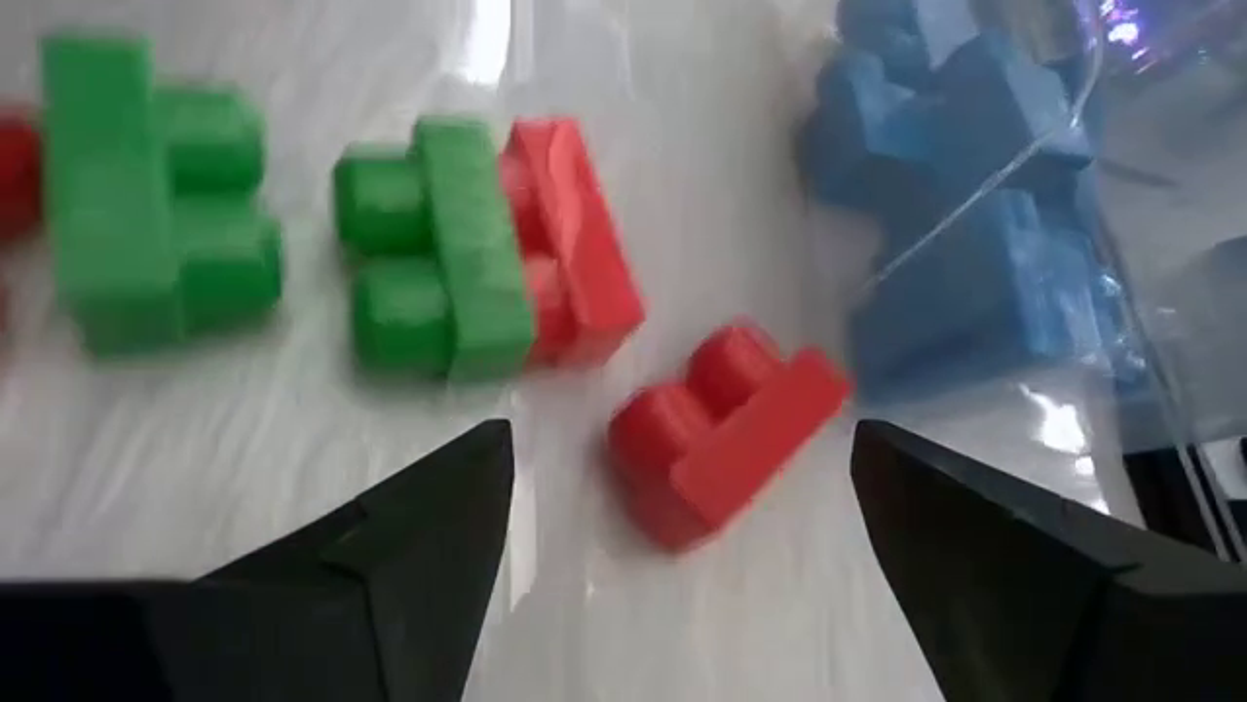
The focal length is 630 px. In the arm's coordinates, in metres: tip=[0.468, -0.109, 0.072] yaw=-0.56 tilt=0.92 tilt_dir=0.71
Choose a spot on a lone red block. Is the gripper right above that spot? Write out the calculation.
Lone red block: at (727, 429)
Spot straight below the gripper: (565, 540)
Error right in the image ≈ 0.030 m
Error up in the image ≈ 0.022 m
Image right, in the arm's axes = (cos(yaw), sin(yaw)) = (cos(-0.56), sin(-0.56)) = (0.847, -0.531)
Image up, in the arm's axes = (-sin(yaw), cos(yaw)) = (0.531, 0.847)
Move = error right × image right + error up × image up = 0.030 × (0.847, -0.531) + 0.022 × (0.531, 0.847) = (0.037, 0.003) m
Target = tip + move = (0.468, -0.109) + (0.037, 0.003) = (0.505, -0.106) m
Length of the move = √(0.037² + 0.003²) = 0.037 m
Lined up (within 0.02 m)? 0.037 ≥ 0.02, so no
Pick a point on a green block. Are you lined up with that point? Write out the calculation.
Green block: at (147, 195)
Spot straight below the gripper: (565, 540)
Error right in the image ≈ -0.103 m
Error up in the image ≈ 0.053 m
Image right, in the arm's axes = (cos(yaw), sin(yaw)) = (cos(-0.56), sin(-0.56)) = (0.847, -0.531)
Image up, in the arm's axes = (-sin(yaw), cos(yaw)) = (0.531, 0.847)
Move = error right × image right + error up × image up = -0.103 × (0.847, -0.531) + 0.053 × (0.531, 0.847) = (-0.059, 0.100) m
Target = tip + move = (0.468, -0.109) + (-0.059, 0.100) = (0.409, -0.009) m
Length of the move = √((-0.059)² + 0.100²) = 0.116 m
Lined up (within 0.02 m)? 0.116 ≥ 0.02, so no
